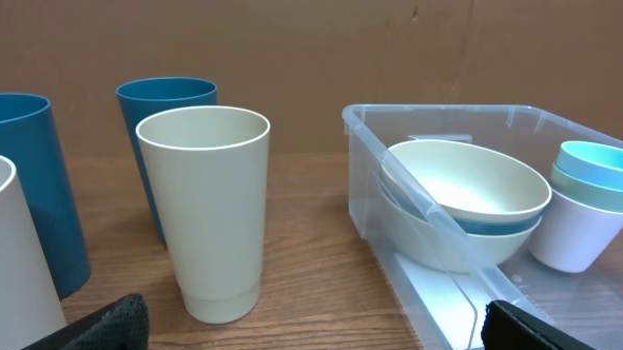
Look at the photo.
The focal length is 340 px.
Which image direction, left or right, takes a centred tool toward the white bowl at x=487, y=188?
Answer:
Right
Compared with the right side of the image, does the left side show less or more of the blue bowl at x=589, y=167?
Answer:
Less
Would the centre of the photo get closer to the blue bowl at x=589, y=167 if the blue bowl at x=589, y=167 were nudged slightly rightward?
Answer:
No
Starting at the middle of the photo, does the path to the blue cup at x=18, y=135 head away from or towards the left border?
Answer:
Towards
